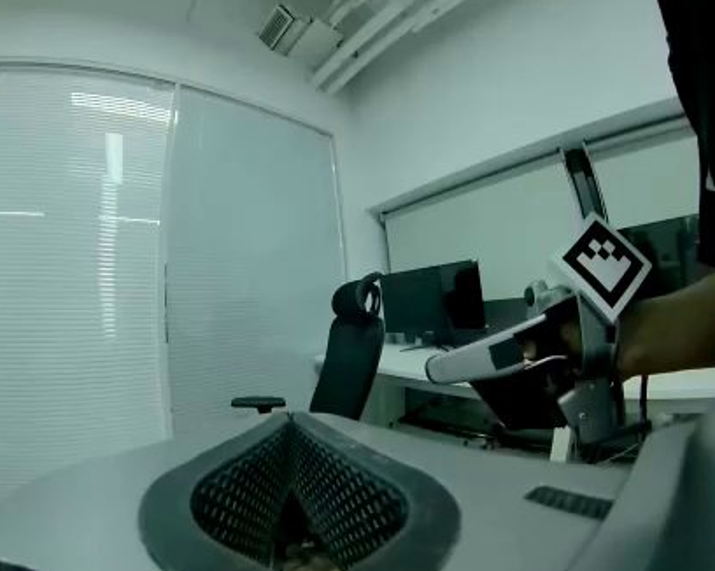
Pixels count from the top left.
The spot at pixel (270, 48) sits deeper in the scene than the spot at pixel (130, 155), by 76 cm.
Checking the spot at pixel (256, 331) against the spot at pixel (135, 440), the farther from the camera turns out to be the spot at pixel (256, 331).
The z-distance from the camera to the spot at pixel (297, 181) is 172 cm.
From where the picture was taken, the spot at pixel (127, 363) is about 86 cm away.
The z-distance from the camera to the spot at pixel (260, 42) is 162 cm.
The distance from the spot at pixel (297, 181) to the spot at pixel (127, 363) is 151 cm.
The segment joining the spot at pixel (260, 42) and the spot at pixel (135, 440) has a length of 289 cm.
